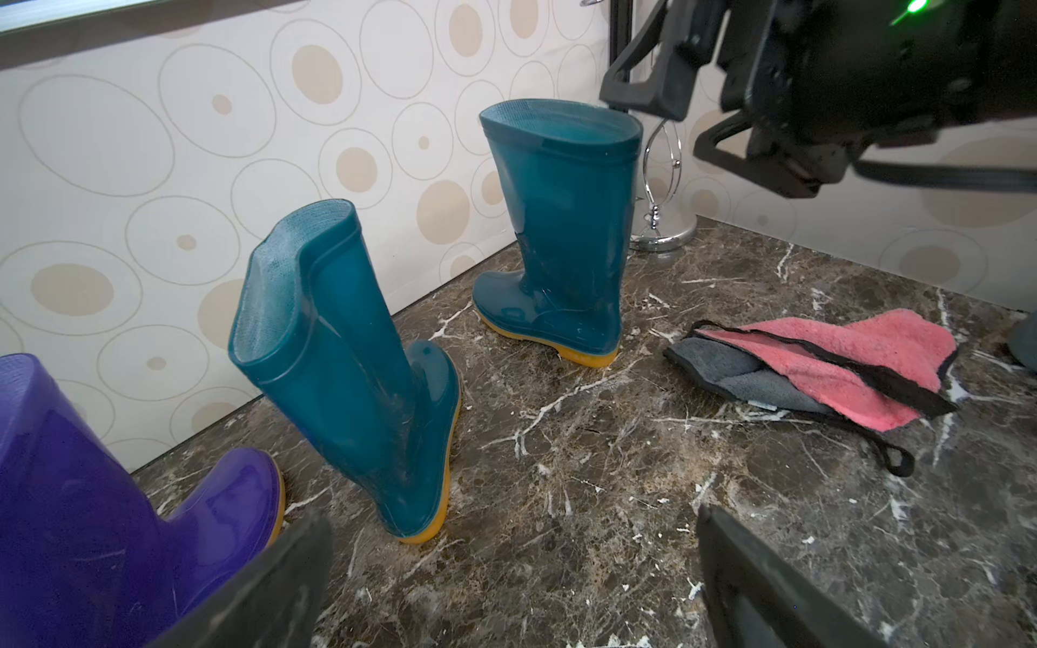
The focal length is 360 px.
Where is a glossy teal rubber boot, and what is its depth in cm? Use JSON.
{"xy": [369, 397], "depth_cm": 24.1}
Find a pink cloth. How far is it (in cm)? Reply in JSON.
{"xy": [894, 341], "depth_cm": 37.8}
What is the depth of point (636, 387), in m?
0.435
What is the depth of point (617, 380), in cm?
44.6
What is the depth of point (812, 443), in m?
0.355
